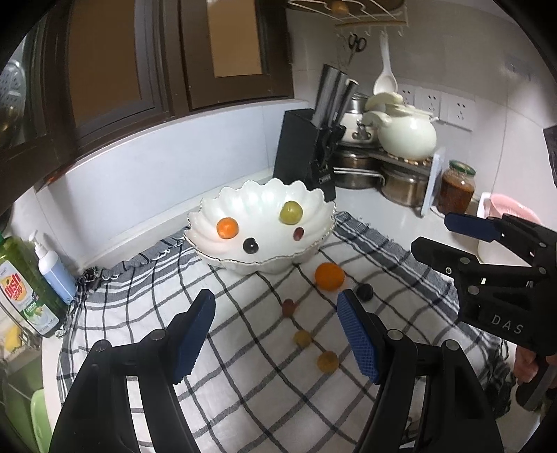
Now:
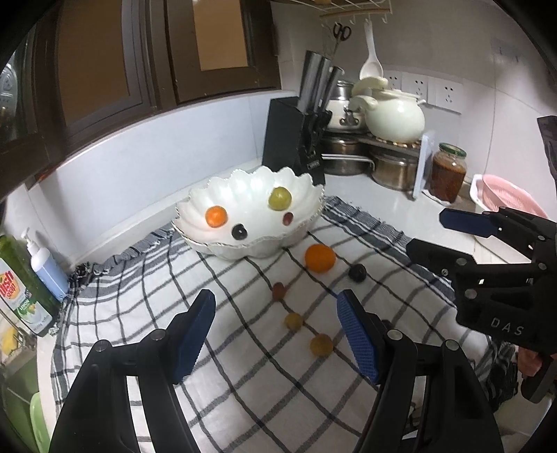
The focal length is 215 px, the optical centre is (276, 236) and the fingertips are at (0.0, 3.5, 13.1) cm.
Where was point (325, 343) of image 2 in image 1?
[332, 360]
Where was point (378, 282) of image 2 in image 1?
[384, 301]
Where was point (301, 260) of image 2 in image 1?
[311, 277]
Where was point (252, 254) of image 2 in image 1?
[263, 270]
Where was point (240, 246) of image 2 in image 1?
[253, 263]
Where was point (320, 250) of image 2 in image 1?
[330, 269]
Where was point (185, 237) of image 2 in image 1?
[197, 249]
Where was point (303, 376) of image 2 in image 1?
[309, 390]
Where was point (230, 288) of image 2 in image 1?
[241, 302]
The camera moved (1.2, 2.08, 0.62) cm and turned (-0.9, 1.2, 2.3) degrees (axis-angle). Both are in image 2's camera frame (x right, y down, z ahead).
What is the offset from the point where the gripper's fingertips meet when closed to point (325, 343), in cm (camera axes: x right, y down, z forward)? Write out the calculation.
Same point in image 1: (332, 360)
Lens distortion: too large to triangulate
Depth ≈ 20.9 cm
Right of the camera ≈ 5.4 cm
Down from the camera ≈ 11.6 cm
Offset = (right, down, depth) - fingertips = (5.4, 11.6, 20.9) - (0.0, 3.5, 13.1) = (5.4, 8.1, 7.8) cm
Between the fingers? no
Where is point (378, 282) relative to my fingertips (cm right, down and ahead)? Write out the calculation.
Same point in image 1: (384, 301)
Lens distortion: too large to triangulate
Depth ≈ 28.4 cm
Right of the camera ≈ 15.0 cm
Down from the camera ≈ 6.7 cm
Offset = (right, down, depth) - fingertips = (15.0, 6.7, 28.4) - (0.0, 3.5, 13.1) = (15.0, 3.2, 15.3) cm
Between the fingers? no
